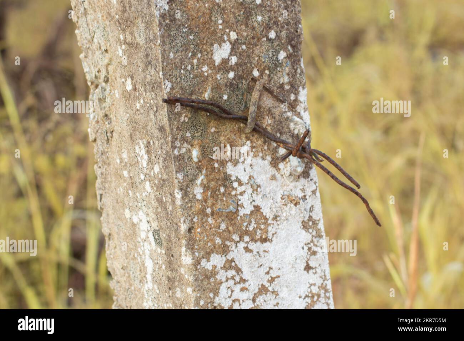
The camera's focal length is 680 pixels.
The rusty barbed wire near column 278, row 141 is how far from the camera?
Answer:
About 0.444 meters.
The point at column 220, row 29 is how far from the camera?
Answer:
About 0.427 meters.
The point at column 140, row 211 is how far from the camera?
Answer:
About 0.463 meters.
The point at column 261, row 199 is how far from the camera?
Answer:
About 0.447 meters.
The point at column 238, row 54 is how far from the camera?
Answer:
About 0.433 meters.
